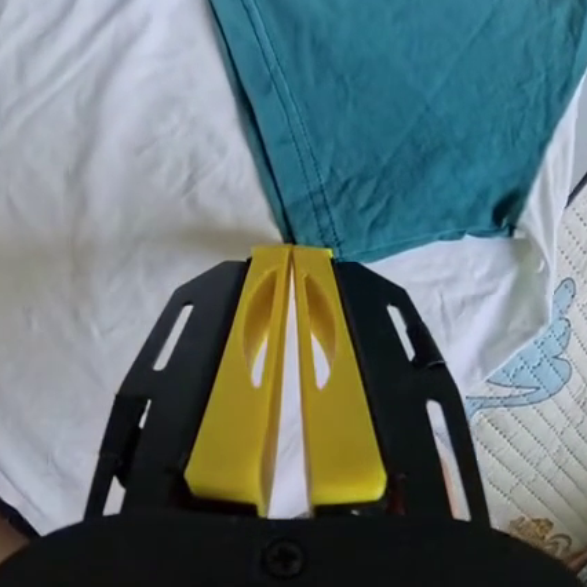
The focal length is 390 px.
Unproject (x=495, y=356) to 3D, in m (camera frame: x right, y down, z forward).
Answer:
(0.203, 0.065, 0.362)

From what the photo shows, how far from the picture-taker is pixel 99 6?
0.276 metres

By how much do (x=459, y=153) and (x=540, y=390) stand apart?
28.7 centimetres

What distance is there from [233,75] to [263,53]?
0.110 feet

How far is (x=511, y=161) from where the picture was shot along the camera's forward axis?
0.316m

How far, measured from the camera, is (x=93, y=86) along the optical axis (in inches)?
11.29

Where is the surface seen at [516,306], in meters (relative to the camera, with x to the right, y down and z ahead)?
(0.216, 0.016, 0.344)

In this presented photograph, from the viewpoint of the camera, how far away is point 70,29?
27.7 cm

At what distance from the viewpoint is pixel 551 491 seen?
0.417 m

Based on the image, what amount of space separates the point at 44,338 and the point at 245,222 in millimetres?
214

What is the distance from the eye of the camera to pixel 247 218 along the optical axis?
0.316 metres

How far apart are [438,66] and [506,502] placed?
1.638 ft

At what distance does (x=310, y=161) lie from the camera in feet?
1.018

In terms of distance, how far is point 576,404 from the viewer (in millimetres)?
406

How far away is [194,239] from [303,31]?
0.688ft

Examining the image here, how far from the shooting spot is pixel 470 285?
1.110 feet

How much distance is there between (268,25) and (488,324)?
34.5 cm

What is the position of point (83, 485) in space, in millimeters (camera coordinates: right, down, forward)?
(-212, 200, 338)
